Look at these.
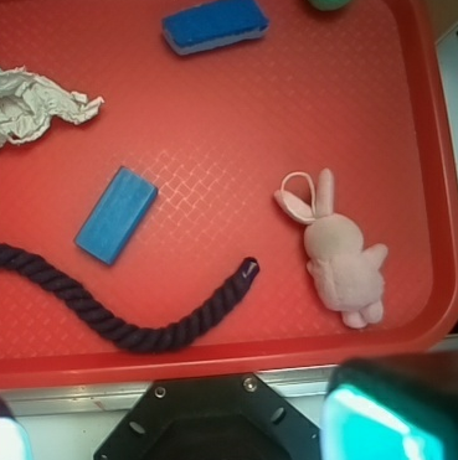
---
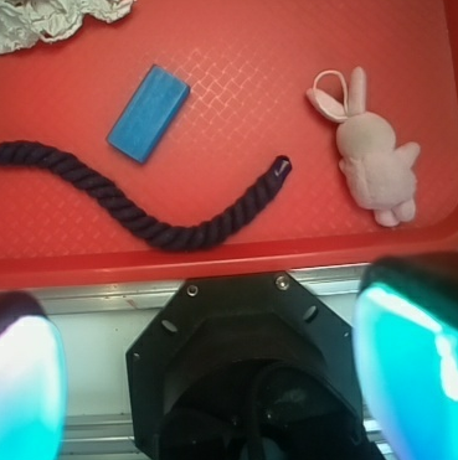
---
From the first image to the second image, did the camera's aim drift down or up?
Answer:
down
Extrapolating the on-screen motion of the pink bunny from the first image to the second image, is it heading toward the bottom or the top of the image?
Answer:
the top
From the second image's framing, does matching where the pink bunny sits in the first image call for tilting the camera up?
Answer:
yes
